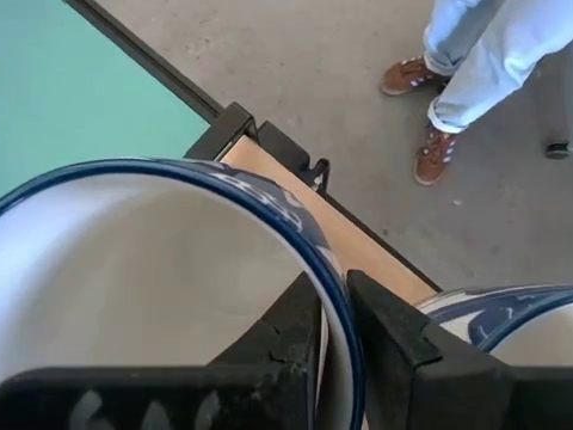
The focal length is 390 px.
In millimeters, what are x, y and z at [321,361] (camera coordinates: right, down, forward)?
(8, 35, 91)

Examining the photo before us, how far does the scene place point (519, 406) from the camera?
3.7cm

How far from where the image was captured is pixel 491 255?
1147 millimetres

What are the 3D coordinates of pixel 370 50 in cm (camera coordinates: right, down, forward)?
(27.7, -53.9, 126.3)

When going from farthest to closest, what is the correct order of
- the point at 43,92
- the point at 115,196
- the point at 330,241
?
the point at 43,92
the point at 330,241
the point at 115,196

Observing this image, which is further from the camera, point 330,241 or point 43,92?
point 43,92

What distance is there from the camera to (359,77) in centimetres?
125.1

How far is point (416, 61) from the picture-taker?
1.192 m

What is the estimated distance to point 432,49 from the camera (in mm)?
1100

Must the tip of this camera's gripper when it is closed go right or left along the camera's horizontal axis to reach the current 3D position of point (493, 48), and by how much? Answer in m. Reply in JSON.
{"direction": "right", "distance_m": 0.486}

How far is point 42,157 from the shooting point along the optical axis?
1.173 feet

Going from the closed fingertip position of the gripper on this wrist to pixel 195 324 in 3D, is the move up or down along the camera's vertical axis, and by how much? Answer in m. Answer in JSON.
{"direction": "down", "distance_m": 0.019}

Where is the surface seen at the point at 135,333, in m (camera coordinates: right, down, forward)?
(-0.052, 0.041, 0.135)

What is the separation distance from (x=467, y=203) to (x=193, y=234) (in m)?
1.195

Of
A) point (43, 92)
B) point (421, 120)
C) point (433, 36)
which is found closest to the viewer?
point (43, 92)

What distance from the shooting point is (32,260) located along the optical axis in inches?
4.50

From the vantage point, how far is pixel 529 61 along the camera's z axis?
2.929 ft

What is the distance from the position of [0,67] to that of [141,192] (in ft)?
1.188

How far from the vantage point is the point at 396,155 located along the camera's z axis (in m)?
1.204

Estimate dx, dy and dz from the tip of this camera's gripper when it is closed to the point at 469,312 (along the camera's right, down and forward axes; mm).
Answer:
(35, 6, -8)

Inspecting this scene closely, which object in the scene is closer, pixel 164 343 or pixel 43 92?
pixel 164 343

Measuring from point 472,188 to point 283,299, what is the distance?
48.89 inches

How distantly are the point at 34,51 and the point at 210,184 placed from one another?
39.1 centimetres

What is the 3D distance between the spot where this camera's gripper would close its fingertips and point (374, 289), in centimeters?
2.0

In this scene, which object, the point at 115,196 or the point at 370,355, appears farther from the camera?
the point at 115,196

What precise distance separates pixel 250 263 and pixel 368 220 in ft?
3.507

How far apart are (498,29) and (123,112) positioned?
0.903 m
